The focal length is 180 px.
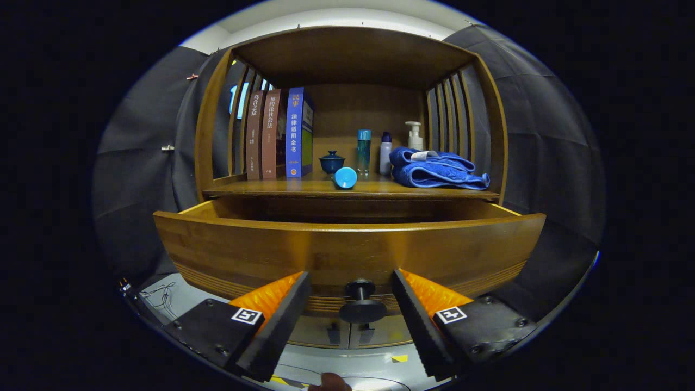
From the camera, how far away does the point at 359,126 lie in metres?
0.534

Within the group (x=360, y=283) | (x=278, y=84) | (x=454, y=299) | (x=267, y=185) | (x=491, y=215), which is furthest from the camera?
(x=278, y=84)

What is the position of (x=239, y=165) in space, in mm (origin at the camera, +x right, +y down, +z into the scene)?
(-262, -85, 368)

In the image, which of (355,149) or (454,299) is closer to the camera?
(454,299)

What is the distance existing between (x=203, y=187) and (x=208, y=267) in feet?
0.571

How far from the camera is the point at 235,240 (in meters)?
0.127

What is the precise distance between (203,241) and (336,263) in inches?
5.35

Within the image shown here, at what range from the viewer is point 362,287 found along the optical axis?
0.129 meters

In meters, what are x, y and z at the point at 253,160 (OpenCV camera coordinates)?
(-0.227, -0.099, 0.383)

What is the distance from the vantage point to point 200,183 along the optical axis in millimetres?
226

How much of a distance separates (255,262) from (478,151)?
100.3 cm

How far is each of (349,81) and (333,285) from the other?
2.079 ft

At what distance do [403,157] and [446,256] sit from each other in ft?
0.747

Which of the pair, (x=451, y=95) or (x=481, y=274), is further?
(x=451, y=95)

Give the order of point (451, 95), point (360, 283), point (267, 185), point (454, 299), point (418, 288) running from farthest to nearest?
point (451, 95), point (267, 185), point (360, 283), point (418, 288), point (454, 299)

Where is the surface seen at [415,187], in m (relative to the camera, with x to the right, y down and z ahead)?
(0.114, -0.016, 0.285)

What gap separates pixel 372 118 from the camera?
20.69 inches

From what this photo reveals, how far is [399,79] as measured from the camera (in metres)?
0.433

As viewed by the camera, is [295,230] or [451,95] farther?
[451,95]

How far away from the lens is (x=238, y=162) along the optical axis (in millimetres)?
366

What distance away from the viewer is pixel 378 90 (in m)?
0.497

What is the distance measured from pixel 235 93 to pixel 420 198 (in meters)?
0.471

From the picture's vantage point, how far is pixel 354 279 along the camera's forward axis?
0.136 metres
